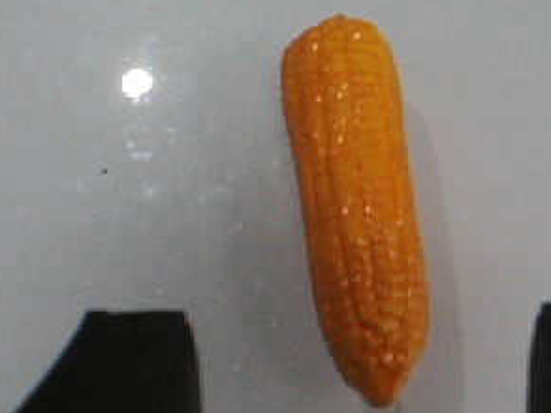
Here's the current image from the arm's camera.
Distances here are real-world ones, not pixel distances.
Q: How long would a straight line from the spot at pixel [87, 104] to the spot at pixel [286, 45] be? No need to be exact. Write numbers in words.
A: eight centimetres
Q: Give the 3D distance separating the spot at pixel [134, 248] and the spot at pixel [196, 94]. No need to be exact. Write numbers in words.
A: seven centimetres
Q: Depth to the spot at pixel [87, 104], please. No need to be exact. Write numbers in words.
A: thirty-eight centimetres
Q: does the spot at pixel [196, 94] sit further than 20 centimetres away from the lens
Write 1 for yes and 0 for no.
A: 1
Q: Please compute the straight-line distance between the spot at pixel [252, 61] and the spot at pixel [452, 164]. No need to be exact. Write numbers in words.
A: nine centimetres
